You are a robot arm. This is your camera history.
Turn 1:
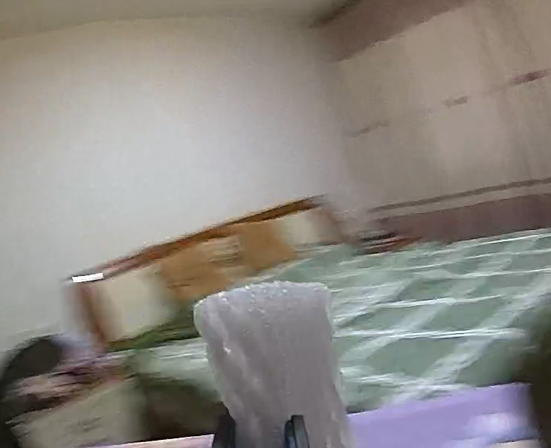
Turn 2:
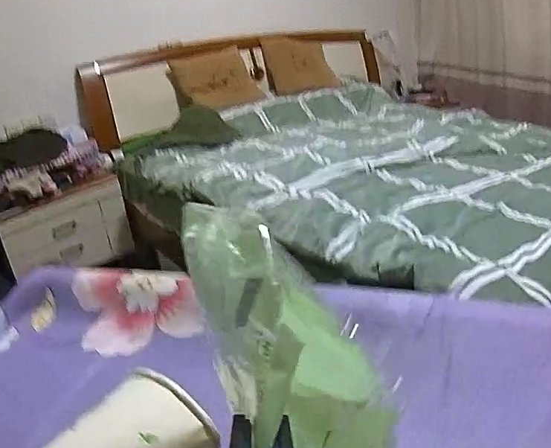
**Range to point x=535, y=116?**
260 centimeters

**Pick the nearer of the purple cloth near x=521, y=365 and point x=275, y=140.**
the purple cloth near x=521, y=365

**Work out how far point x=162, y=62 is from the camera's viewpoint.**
219 centimeters

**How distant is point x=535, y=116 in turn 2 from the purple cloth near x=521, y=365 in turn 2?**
291 centimeters

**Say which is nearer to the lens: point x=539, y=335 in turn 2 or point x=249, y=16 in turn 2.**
point x=539, y=335 in turn 2

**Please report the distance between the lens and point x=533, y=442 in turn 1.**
36 centimeters

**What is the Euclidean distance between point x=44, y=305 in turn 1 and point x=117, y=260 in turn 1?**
50 centimeters

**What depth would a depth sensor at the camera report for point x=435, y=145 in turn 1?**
322 centimeters

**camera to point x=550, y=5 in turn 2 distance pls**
227 centimeters

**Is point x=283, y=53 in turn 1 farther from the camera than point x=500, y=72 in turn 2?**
yep

